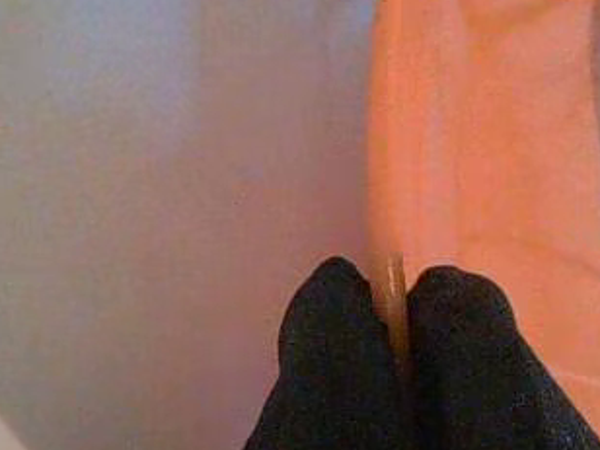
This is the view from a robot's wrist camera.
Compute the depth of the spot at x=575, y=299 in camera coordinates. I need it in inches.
8 inches

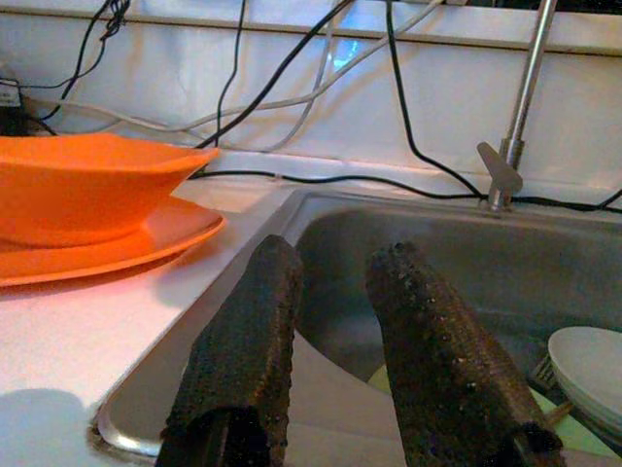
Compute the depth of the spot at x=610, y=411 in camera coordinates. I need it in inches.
14 inches

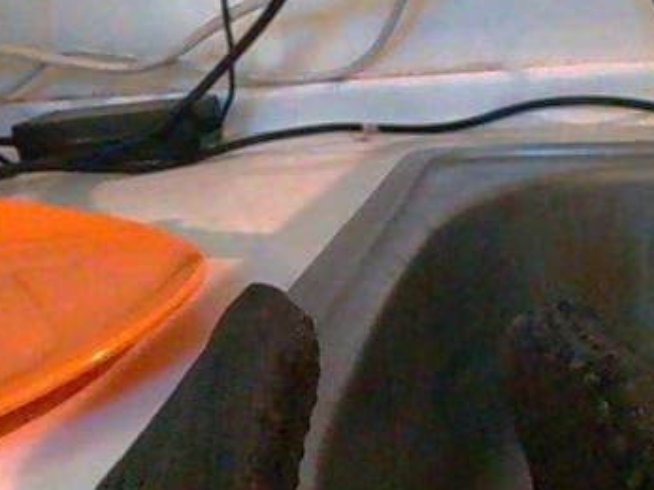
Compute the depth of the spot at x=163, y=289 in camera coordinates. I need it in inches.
10 inches

